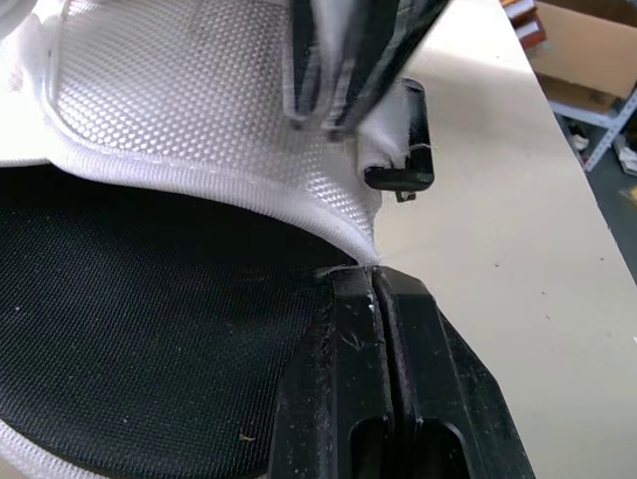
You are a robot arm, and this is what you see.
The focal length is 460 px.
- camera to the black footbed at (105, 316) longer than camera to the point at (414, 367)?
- Yes
